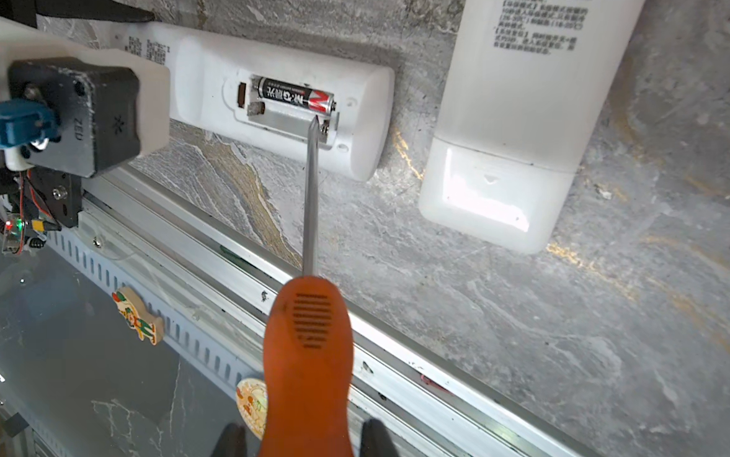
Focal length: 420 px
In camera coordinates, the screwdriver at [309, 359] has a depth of 93 millimetres.
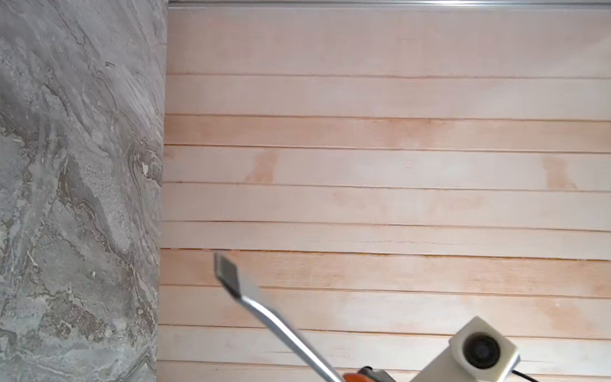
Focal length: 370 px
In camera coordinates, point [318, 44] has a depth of 737 millimetres.
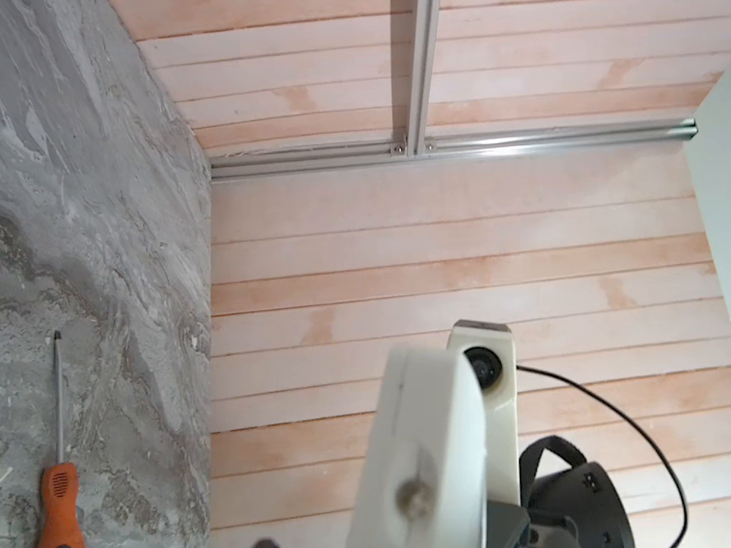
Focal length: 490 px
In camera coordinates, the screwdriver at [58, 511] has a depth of 382 millimetres.
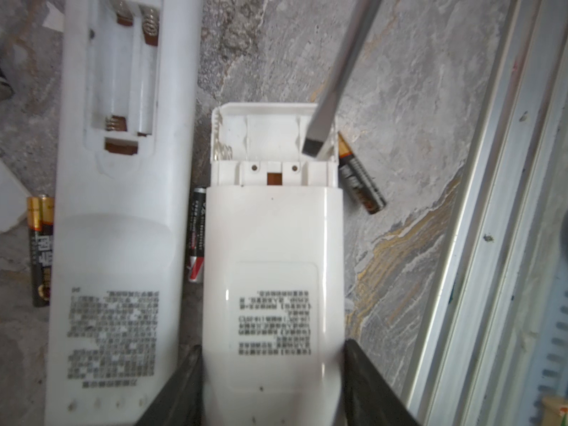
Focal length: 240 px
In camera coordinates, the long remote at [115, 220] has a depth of 90 millimetres.
